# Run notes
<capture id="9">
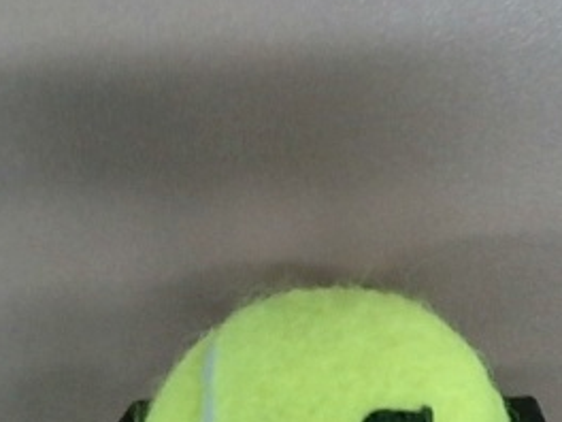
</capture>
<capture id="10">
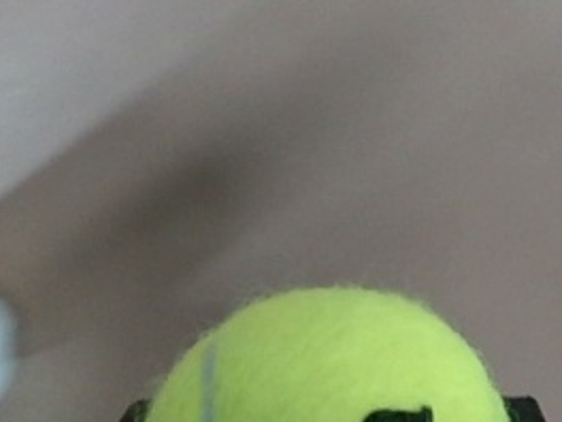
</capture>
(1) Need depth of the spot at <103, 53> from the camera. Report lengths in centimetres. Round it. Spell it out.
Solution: Thirty-six centimetres.
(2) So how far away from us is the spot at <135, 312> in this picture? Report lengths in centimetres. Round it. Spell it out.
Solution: Forty-one centimetres.
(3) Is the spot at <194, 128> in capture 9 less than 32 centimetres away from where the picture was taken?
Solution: Yep.
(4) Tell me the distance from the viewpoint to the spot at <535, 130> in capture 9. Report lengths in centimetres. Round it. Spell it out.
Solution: Seventeen centimetres.
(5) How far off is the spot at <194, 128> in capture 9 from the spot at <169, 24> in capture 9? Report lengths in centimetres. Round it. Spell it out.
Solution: Two centimetres.
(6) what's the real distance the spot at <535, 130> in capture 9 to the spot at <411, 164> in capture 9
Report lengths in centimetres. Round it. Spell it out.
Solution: Three centimetres.
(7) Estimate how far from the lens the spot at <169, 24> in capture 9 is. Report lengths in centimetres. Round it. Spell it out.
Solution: Seventeen centimetres.
